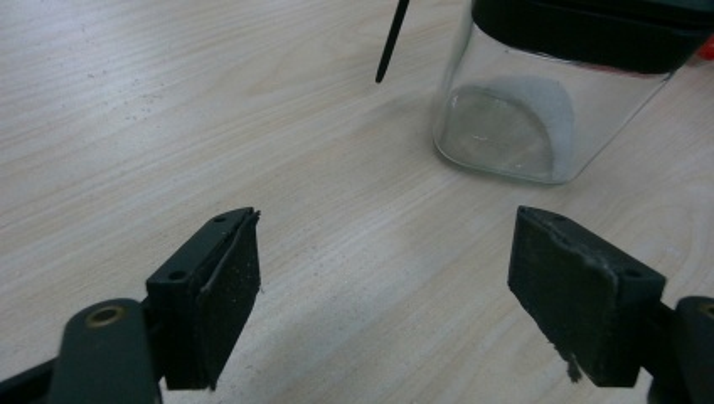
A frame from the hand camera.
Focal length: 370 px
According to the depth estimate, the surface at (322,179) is 16.7 cm from the camera.
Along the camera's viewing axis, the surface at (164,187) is 16.1 cm out.
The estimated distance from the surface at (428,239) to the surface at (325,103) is 9.0 cm.
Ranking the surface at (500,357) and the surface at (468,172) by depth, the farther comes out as the surface at (468,172).
